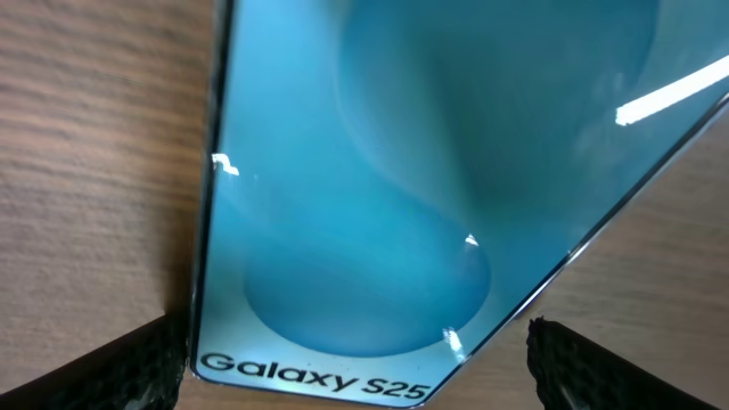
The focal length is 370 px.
> Asked which side of the phone at (444, 131) the white strip at (664, 97) is on, which answer would be the truth, left or right?
right
> If a text caption were centered exactly between the phone at (444, 131) and the white strip at (664, 97), on which side of the caption would the phone at (444, 131) be: left or right?
left
